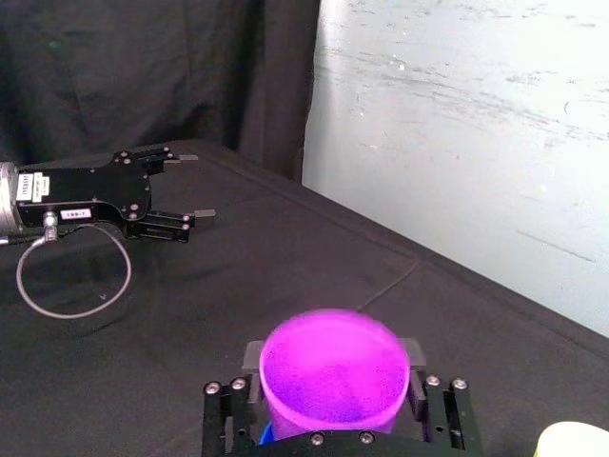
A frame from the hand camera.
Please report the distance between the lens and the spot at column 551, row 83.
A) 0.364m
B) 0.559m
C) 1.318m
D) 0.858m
B
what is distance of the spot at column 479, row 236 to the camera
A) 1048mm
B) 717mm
B
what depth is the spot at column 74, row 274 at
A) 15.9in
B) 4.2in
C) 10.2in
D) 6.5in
A
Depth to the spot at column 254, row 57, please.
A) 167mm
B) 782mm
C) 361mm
B
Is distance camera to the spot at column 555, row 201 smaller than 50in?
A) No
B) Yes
B
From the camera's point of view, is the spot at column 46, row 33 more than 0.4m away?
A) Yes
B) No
A
